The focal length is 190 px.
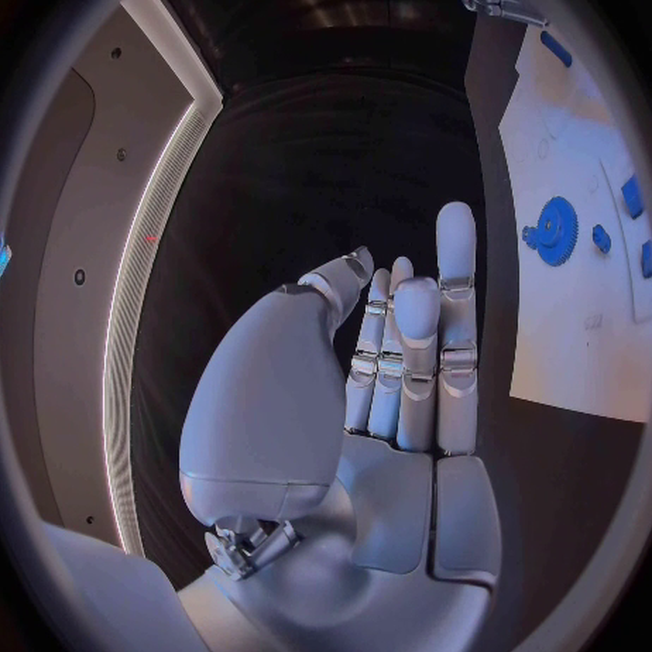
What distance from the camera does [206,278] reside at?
78.3cm

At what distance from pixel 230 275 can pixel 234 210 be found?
0.263m

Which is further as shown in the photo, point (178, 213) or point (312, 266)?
point (178, 213)

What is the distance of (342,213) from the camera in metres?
0.581

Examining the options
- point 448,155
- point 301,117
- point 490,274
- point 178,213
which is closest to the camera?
point 490,274

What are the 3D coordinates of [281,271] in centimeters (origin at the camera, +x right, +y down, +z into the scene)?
(-15.3, -15.0, 63.9)

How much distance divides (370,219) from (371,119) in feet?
1.335

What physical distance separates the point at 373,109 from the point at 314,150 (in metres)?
0.297

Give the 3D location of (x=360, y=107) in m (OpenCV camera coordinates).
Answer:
(0.144, -0.750, 0.606)

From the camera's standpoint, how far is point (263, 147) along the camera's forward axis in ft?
2.503

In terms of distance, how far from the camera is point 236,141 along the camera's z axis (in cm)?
85.8

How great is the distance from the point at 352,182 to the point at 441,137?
36.8cm

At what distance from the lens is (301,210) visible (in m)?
0.639

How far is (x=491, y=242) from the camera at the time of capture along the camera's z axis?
11.05 inches

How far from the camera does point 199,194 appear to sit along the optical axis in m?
0.911

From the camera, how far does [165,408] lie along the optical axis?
2.731 feet

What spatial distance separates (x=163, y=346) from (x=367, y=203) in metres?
1.204

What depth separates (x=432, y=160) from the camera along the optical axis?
0.485 metres

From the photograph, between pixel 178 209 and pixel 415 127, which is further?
pixel 178 209

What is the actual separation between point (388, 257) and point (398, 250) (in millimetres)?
34

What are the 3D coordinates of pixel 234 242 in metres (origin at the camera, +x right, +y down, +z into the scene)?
(-0.392, -0.288, 0.739)

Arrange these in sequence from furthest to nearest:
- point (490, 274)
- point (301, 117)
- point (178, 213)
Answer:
1. point (178, 213)
2. point (301, 117)
3. point (490, 274)
